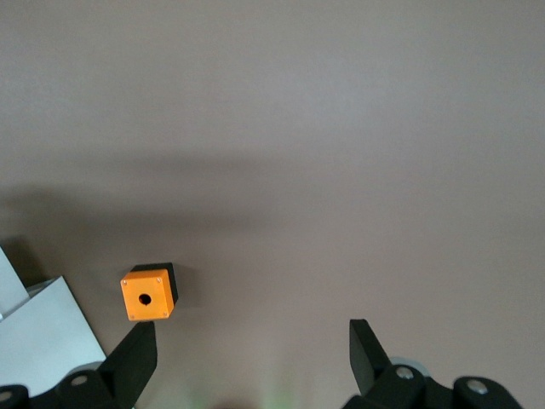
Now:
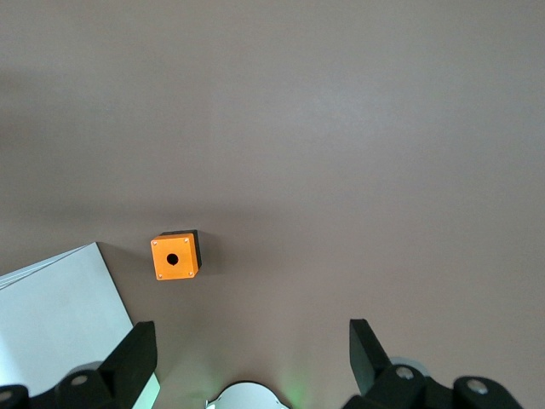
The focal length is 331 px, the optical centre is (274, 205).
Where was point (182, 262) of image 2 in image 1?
[155, 302]
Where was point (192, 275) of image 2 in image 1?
[166, 315]
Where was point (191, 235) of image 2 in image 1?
[164, 272]
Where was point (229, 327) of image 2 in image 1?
[209, 359]
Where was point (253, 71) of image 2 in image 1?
[230, 92]
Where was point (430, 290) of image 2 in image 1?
[417, 321]
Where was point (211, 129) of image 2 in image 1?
[184, 157]
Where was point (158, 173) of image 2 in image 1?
[127, 203]
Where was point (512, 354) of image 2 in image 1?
[497, 382]
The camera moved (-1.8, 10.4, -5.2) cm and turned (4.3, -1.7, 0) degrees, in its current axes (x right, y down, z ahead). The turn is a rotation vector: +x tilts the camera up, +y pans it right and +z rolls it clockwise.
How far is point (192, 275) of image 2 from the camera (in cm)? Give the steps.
Match in image 1: (166, 315)
Lens distortion: small
Without the rotation = (166, 315) rotated by (-4.3, 1.7, 0) degrees = (174, 342)
Disparity in y = 342 - 275 = 67 px
Pixels from centre = 342 - 205 = 137 px
Depth = (focal length * move down - pixels from centre * move ahead) / disparity = (331 * 10.4 - 137 * (-5.2)) / 67 = (3442.4 - (-712.4)) / 67 = 4154.8 / 67 = 62.0 cm
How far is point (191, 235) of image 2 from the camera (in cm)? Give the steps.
Match in image 1: (164, 272)
Lens distortion: small
Without the rotation = (164, 272) rotated by (-4.3, 1.7, 0) degrees = (173, 298)
Disparity in y = 298 - 235 = 63 px
Pixels from centre = 298 - 205 = 93 px
Depth = (focal length * move down - pixels from centre * move ahead) / disparity = (331 * 10.4 - 93 * (-5.2)) / 63 = (3442.4 - (-483.6)) / 63 = 3926 / 63 = 62.3 cm
